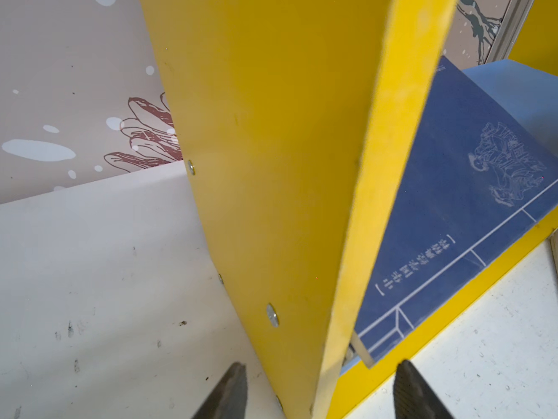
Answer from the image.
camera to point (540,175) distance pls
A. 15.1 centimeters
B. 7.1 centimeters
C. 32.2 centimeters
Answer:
A
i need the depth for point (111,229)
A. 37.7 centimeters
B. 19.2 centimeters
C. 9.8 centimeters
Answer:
A
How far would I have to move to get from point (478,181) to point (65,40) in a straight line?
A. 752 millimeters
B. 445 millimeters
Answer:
B
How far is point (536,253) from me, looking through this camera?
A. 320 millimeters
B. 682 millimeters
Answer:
A
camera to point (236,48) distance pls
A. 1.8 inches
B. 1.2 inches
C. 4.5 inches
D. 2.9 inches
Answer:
D
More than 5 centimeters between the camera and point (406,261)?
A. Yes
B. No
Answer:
A
